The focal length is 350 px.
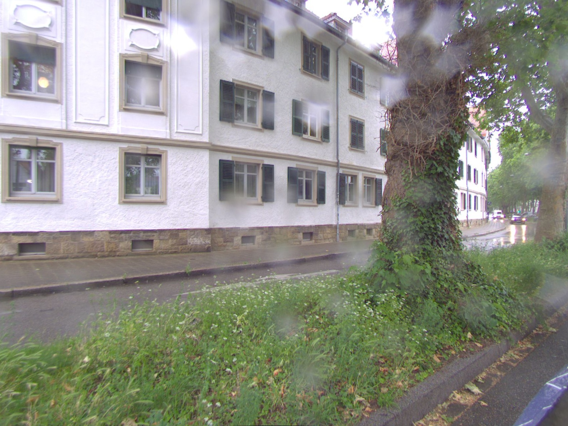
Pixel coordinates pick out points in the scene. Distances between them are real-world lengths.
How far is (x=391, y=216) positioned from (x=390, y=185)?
1.44ft

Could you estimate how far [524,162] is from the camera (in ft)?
152

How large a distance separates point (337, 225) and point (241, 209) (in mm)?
5796

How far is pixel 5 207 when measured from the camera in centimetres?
1014

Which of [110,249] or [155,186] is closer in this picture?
[110,249]

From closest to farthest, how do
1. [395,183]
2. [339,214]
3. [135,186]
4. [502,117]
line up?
[395,183] < [135,186] < [339,214] < [502,117]

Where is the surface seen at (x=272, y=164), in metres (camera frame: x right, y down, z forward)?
(-0.49, -1.94, 14.72)

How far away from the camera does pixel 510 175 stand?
244 feet

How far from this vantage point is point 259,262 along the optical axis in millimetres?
10732

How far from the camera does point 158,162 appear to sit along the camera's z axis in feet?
41.0

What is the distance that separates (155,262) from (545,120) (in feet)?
42.7

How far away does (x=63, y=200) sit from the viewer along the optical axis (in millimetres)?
10788

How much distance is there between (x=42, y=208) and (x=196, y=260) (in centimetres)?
494

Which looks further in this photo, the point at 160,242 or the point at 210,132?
the point at 210,132

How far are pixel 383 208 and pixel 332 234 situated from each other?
12.5 metres

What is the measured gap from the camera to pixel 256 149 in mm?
14198

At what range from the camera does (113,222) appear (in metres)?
11.4

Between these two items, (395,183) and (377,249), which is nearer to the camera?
(377,249)

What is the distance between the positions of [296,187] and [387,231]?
35.6 feet

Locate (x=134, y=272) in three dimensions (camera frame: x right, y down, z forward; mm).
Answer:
(-3715, 1425, 8626)

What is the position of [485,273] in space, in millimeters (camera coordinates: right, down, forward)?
(3975, 1141, 7091)

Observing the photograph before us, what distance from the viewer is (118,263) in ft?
32.2

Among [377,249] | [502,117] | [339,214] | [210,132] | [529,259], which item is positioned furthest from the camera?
[502,117]
